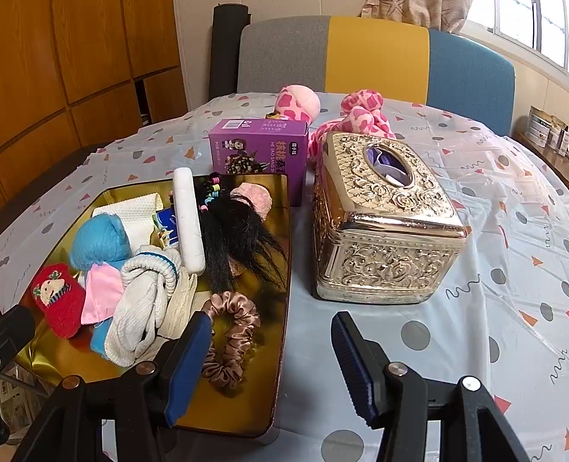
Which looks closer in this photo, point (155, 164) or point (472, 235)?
point (472, 235)

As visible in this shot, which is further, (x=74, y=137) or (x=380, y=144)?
(x=74, y=137)

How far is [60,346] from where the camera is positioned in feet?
0.608

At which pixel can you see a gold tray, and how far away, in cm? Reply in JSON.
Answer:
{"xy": [246, 410], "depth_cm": 16.2}

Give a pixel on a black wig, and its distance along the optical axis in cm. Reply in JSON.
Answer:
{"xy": [238, 233], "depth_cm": 21.6}

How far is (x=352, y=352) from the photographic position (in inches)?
3.37

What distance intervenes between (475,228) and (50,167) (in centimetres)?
115.6

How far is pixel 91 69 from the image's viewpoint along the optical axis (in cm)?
73.1

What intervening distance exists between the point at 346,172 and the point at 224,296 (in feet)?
0.465

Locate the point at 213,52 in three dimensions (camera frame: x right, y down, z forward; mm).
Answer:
(-318, -855, 1021)

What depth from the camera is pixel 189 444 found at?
13.8cm

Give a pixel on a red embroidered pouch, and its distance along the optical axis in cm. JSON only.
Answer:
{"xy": [58, 298], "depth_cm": 19.1}

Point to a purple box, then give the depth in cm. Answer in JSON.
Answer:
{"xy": [259, 149], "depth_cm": 30.8}

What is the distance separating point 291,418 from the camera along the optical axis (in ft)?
0.515

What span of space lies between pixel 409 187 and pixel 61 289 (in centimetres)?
34.6

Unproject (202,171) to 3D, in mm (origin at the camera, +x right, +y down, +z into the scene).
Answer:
(-140, -104, 438)

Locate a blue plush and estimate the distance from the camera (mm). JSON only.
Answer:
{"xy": [99, 242], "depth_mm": 208}

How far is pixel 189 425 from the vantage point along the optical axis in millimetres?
149

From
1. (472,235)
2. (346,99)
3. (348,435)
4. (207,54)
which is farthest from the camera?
(207,54)

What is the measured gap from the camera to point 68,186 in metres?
0.483

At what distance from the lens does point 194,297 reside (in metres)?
0.212

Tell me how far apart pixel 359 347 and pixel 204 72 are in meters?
1.587

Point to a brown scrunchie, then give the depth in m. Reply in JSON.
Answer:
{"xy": [233, 337], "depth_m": 0.192}
